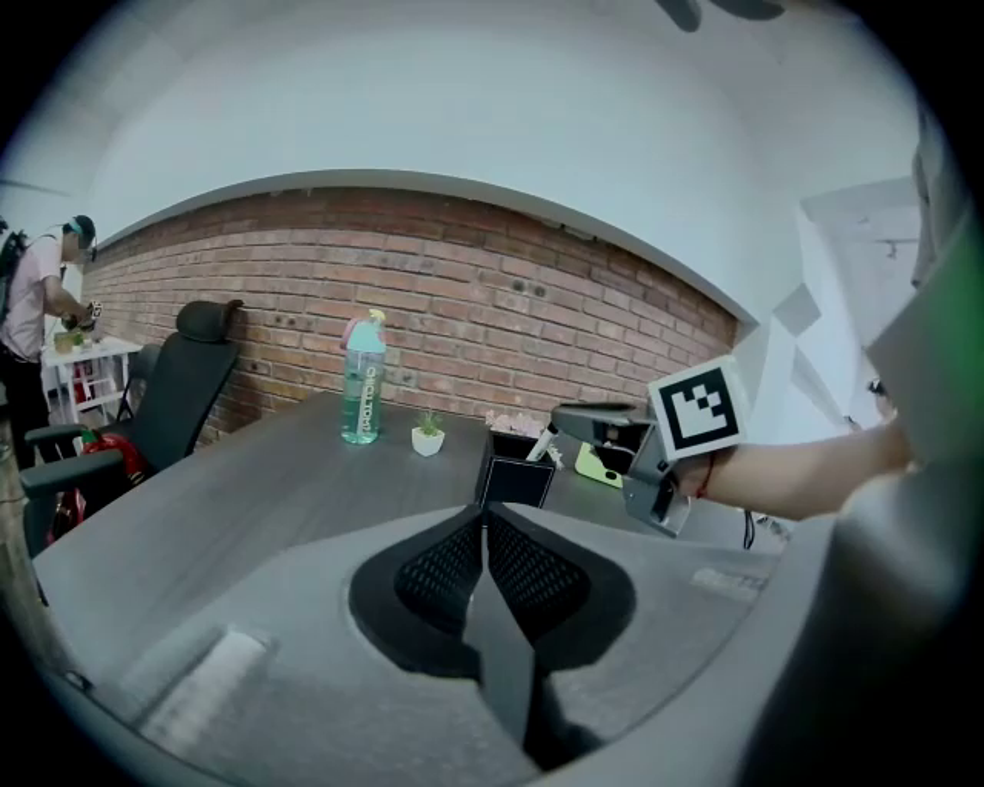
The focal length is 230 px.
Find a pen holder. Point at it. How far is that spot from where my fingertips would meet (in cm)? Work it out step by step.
Where the fingertips would meet: at (507, 497), depth ≈ 11.0 cm
Pen holder: at (508, 480), depth ≈ 29.8 cm
Forward = object depth - fingertip depth = 29.8 - 11.0 = 18.8 cm
Right of the fingertips ≈ 1.4 cm
Down from the fingertips ≈ 6.6 cm
Distance = √(forward² + right² + down²) = √(18.8² + 1.4² + 6.6²) = 20.0 cm
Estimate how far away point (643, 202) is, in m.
0.544
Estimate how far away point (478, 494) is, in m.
0.322
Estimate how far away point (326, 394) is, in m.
0.674
